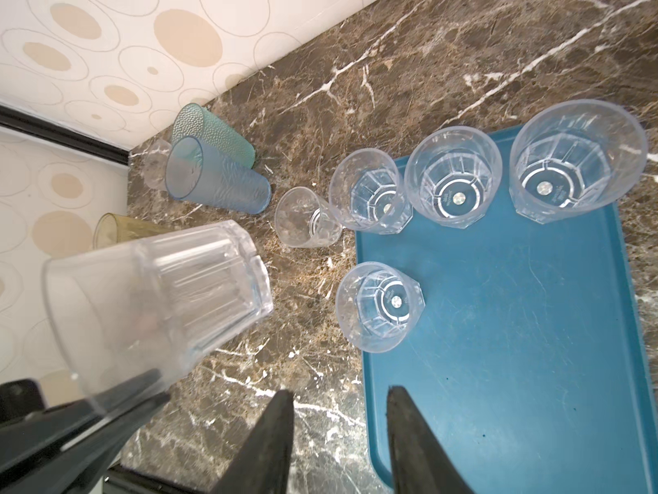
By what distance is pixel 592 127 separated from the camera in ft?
0.718

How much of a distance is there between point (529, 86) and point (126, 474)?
3.183 feet

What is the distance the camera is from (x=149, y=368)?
0.134 metres

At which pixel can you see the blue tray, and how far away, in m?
(523, 342), 0.282 m

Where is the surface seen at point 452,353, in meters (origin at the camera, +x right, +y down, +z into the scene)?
(0.143, 0.115, 0.316)

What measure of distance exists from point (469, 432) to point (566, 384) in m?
0.108

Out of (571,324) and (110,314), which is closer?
(110,314)

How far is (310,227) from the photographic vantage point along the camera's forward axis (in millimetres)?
415

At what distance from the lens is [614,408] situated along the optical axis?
244mm

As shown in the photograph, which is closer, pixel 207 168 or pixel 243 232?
pixel 243 232

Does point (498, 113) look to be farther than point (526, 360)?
Yes

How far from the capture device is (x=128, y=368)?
129 millimetres

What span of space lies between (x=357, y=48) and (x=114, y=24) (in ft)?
1.291

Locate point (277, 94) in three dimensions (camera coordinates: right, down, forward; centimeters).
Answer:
(-9.1, -25.7, 50.3)

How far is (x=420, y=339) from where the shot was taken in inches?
13.18

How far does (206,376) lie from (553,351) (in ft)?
1.760

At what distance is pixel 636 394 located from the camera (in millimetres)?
238

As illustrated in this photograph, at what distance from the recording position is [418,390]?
331mm
